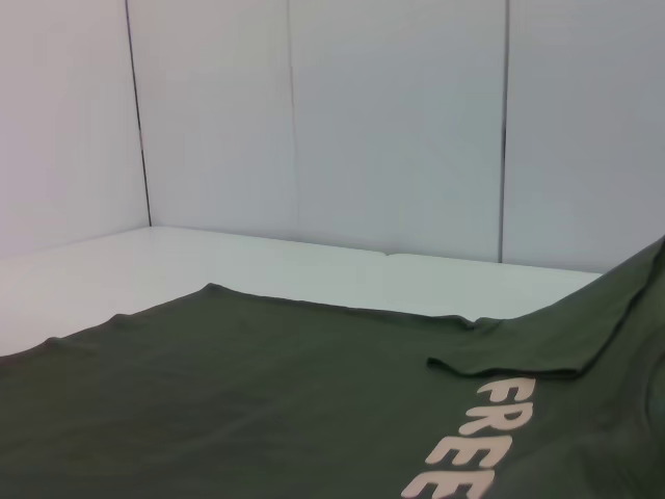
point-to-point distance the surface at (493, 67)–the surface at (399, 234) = 298 mm
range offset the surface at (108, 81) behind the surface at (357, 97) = 164 mm
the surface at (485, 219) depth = 968 mm
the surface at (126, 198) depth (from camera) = 1271 mm
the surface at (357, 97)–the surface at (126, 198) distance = 527 mm
